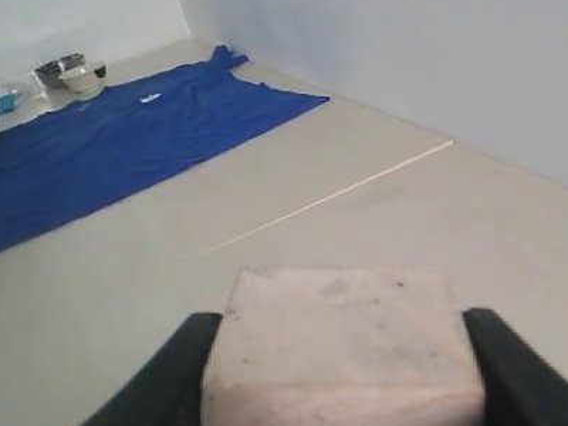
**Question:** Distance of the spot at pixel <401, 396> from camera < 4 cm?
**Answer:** No.

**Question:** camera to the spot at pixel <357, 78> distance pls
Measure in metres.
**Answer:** Roughly 1.20 m.

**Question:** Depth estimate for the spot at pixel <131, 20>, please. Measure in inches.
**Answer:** Roughly 86 in.

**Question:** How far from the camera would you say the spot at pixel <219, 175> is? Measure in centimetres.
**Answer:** Roughly 111 cm.

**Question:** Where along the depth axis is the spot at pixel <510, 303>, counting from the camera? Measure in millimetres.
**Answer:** Roughly 634 mm.

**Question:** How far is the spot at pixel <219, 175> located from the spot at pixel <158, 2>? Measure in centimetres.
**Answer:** Roughly 126 cm.

